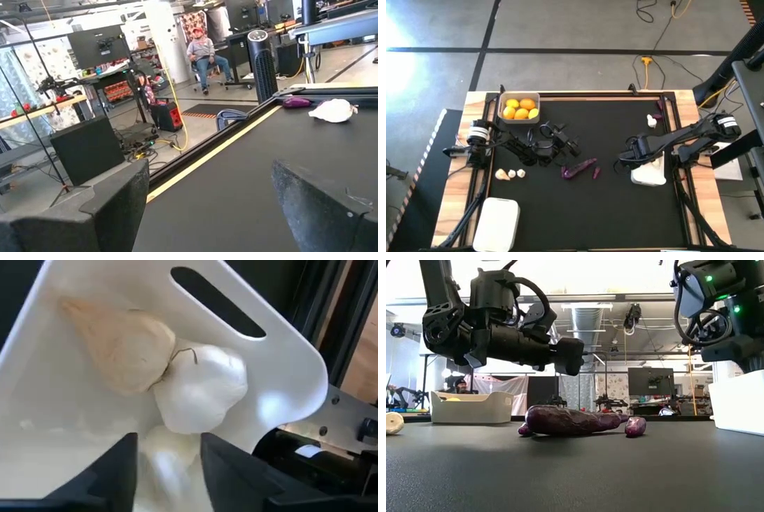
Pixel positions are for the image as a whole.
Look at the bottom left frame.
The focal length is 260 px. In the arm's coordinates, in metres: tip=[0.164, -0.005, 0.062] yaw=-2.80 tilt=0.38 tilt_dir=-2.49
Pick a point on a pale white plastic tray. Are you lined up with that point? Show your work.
Pale white plastic tray: pixel (17, 412)
Spot straight below the gripper: (130, 408)
Offset right in the picture ≈ -0.067 m
Offset up in the picture ≈ 0.004 m
Picture right, in the arm's axes = (cos(yaw), sin(yaw)) = (cos(-2.80), sin(-2.80)) = (-0.942, -0.335)
Picture up, in the arm's axes = (-sin(yaw), cos(yaw)) = (0.335, -0.942)
Move = offset right × picture right + offset up × picture up = -0.067 × (-0.942, -0.335) + 0.004 × (0.335, -0.942) = (0.064, 0.019) m
New position = tip + move = (0.164, -0.005) + (0.064, 0.019) = (0.228, 0.014) m
Distance to move = √(0.064² + 0.019²) = 0.067 m
Lined up (within 0.02 m)? 0.067 ≥ 0.02, so no
